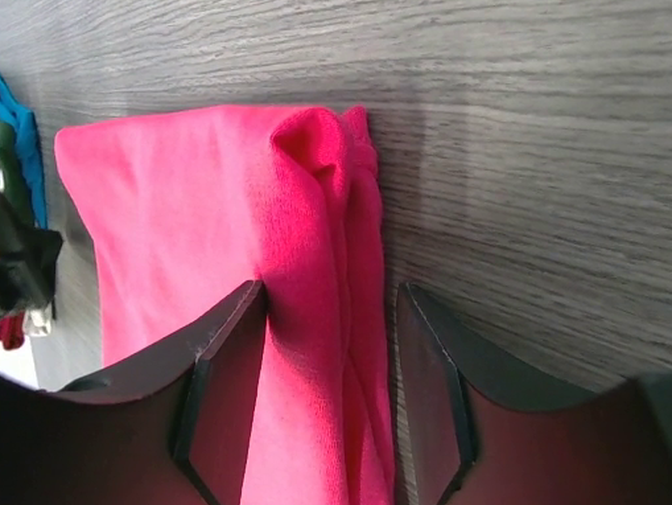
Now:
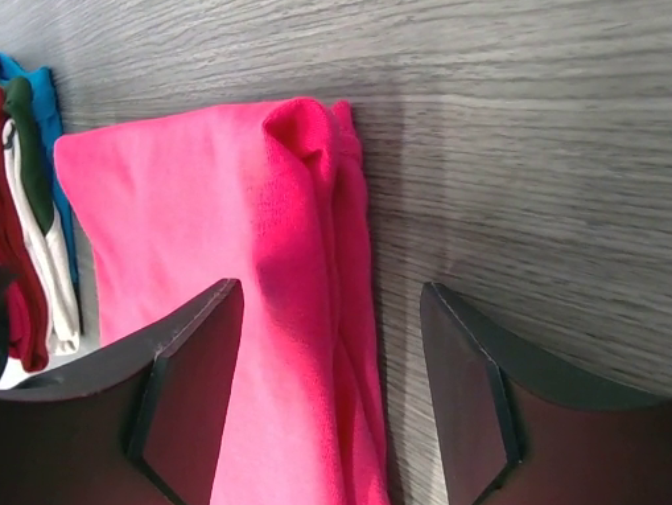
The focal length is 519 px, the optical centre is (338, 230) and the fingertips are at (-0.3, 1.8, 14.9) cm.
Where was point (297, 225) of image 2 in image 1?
[307, 242]
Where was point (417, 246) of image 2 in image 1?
[435, 266]
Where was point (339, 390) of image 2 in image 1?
[348, 414]
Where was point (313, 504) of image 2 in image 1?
out of view
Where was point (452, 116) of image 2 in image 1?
[478, 130]
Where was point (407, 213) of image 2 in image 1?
[425, 230]
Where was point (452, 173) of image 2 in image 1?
[476, 191]
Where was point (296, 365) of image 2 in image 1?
[302, 391]
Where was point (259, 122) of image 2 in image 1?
[268, 132]
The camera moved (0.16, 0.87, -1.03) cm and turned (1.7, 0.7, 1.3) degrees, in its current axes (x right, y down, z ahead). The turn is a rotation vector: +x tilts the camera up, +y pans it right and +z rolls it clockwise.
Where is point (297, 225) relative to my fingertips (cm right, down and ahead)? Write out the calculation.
In image 1: (307, 242)
Lens distortion: small
With the camera's turn undone = (307, 242) rotated by (-1.7, -0.7, -1.3) degrees = (301, 258)
Disparity in y = 258 − 225 = 33 px
Pixels from centre = 258 − 230 = 28 px
Depth = (focal length × move down − pixels from centre × move ahead) / disparity = (519 × 0.87 − 28 × (-1.03)) / 33 = (451.53 − (-28.84)) / 33 = 480.37 / 33 = 14.6 cm
Right of the camera = (x − centre x) × depth / focal length = (297 − 338) × 14.6 / 519 = -1.2 cm
Down from the camera = (y − centre y) × depth / focal length = (225 − 230) × 14.6 / 519 = -0.1 cm
From the fingertips = (right, down, depth) − fingertips = (-1.2, -0.1, 14.6) − (-0.3, 1.8, 14.9) = (-0.9, -1.9, -0.3) cm
Between the fingers? maybe
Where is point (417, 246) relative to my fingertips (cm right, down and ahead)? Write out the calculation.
In image 1: (435, 266)
Lens distortion: small
With the camera's turn undone = (435, 266) rotated by (-1.7, -0.7, -1.3) degrees = (430, 279)
Disparity in y = 279 − 246 = 33 px
Pixels from centre = 279 − 230 = 49 px
Depth = (focal length × move down − pixels from centre × move ahead) / disparity = (519 × 0.87 − 49 × (-1.03)) / 33 = (451.53 − (-50.47)) / 33 = 502 / 33 = 15.2 cm
Right of the camera = (x − centre x) × depth / focal length = (417 − 338) × 15.2 / 519 = 2.3 cm
Down from the camera = (y − centre y) × depth / focal length = (246 − 230) × 15.2 / 519 = 0.5 cm
From the fingertips = (right, down, depth) − fingertips = (2.3, 0.5, 15.2) − (-0.3, 1.8, 14.9) = (2.6, -1.3, 0.3) cm
Between the fingers? maybe
